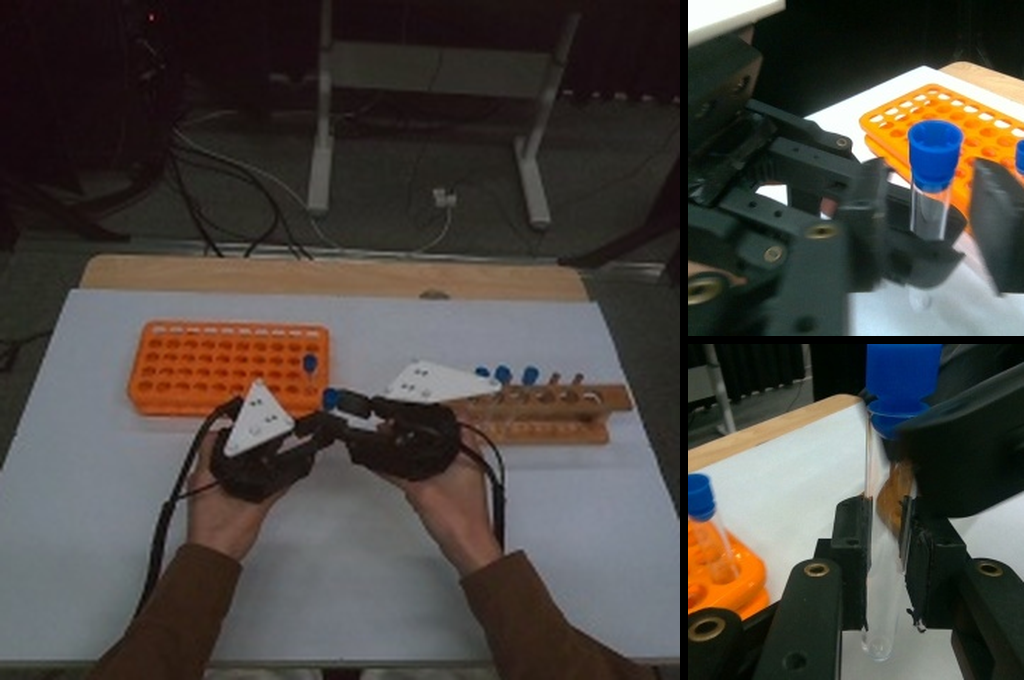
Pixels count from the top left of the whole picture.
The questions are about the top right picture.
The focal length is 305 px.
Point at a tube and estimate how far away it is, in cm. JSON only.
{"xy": [932, 185], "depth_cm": 9.2}
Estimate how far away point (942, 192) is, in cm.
8.1
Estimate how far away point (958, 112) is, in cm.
34.6
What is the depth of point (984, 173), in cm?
11.7
